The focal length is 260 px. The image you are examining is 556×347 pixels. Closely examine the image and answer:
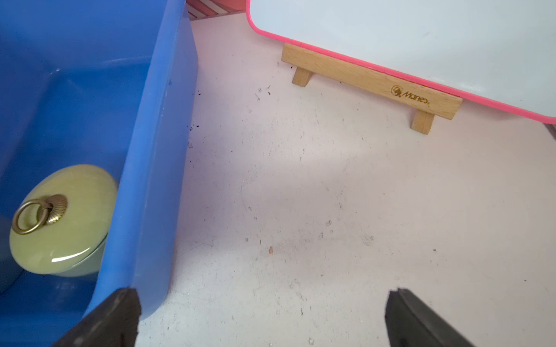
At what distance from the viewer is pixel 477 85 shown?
249 millimetres

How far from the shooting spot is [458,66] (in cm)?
24.8

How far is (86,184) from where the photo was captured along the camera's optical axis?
19.9 cm

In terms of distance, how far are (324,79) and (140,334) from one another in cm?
34.1

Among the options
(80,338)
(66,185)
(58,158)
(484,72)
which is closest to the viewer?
(80,338)

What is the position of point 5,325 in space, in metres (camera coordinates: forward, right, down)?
(0.242, -0.259, 0.134)

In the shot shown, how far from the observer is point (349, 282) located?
245 mm

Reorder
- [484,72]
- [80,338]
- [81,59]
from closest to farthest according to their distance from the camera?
1. [80,338]
2. [484,72]
3. [81,59]

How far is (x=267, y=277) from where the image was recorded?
0.822ft

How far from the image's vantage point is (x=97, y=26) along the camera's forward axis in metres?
0.352

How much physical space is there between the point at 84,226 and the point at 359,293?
232 mm

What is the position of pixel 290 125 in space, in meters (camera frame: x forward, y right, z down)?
(0.325, 0.015, -0.058)

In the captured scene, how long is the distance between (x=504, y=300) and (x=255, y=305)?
21.2 centimetres

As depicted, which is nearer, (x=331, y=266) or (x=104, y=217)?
(x=104, y=217)

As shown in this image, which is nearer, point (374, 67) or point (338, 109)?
point (374, 67)

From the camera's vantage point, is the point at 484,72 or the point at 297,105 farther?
the point at 297,105

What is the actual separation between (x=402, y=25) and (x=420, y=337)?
262 mm

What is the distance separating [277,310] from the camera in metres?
0.238

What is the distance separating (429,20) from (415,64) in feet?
0.125

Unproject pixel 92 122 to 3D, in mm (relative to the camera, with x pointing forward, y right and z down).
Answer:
(350, -262, -68)

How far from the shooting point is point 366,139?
0.309m

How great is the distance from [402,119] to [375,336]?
22.1 centimetres

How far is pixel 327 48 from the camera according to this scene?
0.295m
